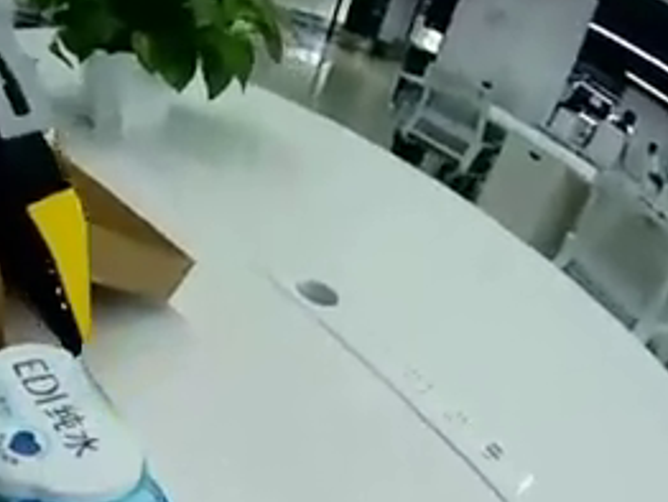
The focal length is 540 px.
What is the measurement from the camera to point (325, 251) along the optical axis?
598 mm

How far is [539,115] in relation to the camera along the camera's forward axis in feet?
17.13

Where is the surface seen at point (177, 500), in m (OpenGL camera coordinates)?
(-0.084, -0.136, -0.263)

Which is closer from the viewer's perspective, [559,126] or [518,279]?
[518,279]

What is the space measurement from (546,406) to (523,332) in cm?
13.4

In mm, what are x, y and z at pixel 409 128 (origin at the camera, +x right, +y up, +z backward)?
(510, 814, -3463)

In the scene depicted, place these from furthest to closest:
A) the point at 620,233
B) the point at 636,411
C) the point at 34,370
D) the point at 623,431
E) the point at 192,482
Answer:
1. the point at 620,233
2. the point at 636,411
3. the point at 623,431
4. the point at 192,482
5. the point at 34,370

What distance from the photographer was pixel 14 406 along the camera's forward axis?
202 millimetres

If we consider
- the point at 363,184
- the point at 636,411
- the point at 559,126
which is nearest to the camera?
the point at 636,411

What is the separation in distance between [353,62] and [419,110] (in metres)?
2.64

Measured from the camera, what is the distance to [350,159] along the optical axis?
3.182 ft

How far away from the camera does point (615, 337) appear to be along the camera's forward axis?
0.79 m

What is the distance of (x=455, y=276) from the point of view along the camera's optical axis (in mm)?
679

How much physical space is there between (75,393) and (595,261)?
203.3 centimetres

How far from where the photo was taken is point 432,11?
217.02 inches

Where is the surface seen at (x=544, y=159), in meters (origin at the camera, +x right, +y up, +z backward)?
(1.203, 0.591, -2.915)

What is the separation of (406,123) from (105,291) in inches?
129.23

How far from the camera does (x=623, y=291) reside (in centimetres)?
180.7

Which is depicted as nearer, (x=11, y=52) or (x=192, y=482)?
(x=11, y=52)

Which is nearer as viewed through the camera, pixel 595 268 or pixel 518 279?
pixel 518 279

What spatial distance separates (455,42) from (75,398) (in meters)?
5.74

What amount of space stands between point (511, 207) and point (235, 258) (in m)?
2.81

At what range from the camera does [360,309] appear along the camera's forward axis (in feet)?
1.69
